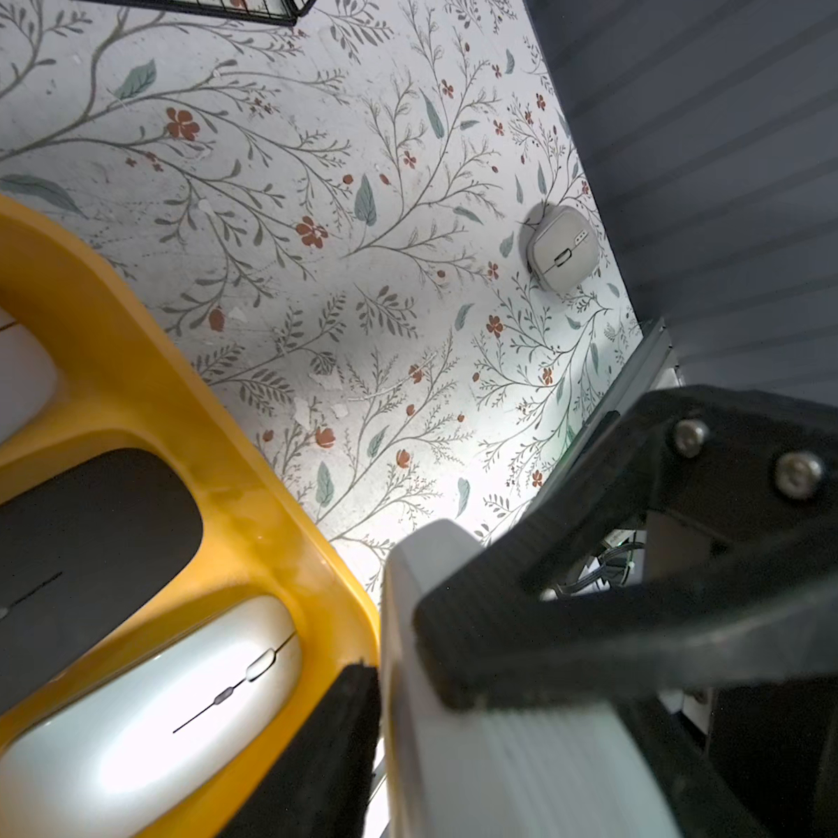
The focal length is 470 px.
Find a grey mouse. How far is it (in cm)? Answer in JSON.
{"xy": [563, 247], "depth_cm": 42.4}
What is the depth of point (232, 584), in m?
0.225
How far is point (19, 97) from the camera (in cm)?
19.2
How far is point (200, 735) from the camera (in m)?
0.190
